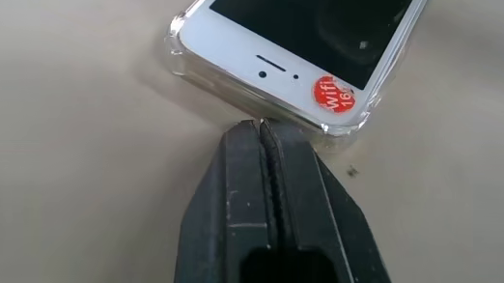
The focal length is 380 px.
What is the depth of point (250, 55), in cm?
10.9
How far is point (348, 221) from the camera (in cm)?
6.1
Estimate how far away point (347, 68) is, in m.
0.111
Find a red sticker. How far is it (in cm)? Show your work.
Location: (335, 93)
Opposite edges: (314, 82), (349, 110)
Size in the image = sqrt((349 - 314)^2 + (110 - 82)^2) = 45 px
True size: about 1.2 cm
Distance = focal length * true size / size in the image = 380 * 1.2 / 45 = 10.1 cm
